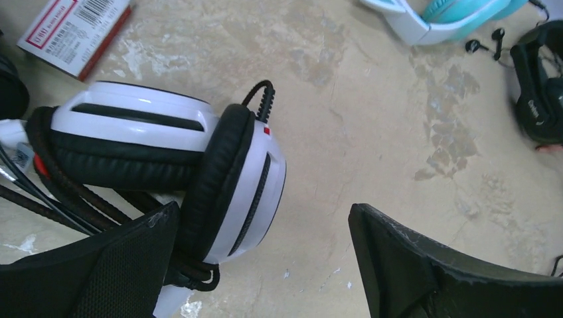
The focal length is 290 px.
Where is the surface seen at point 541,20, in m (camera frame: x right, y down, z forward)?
(0.401, -0.222, 0.444)

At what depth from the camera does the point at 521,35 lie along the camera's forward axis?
0.421 meters

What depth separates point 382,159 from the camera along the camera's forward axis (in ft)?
1.019

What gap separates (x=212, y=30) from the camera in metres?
0.248

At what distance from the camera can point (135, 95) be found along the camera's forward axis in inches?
5.74

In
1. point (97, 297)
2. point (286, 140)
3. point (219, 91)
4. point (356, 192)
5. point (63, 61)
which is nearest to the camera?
point (97, 297)

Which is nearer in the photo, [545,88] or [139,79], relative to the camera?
[139,79]

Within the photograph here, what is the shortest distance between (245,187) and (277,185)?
2.4cm

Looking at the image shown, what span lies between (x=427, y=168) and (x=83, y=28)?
354mm

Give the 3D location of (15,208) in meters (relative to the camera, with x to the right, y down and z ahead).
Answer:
(-0.182, 0.032, 0.190)

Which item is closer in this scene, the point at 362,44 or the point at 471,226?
the point at 362,44

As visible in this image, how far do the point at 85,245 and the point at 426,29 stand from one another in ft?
1.064

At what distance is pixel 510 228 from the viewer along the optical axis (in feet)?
1.275

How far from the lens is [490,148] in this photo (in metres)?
0.382

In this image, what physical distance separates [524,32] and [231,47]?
452 mm

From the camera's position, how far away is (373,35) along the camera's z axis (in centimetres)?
31.5

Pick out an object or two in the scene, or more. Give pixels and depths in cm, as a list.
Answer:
- red-and-white barcoded box (72,29): 19.6 cm
- white-and-black headphones (232,173): 14.7 cm

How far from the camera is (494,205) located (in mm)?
378
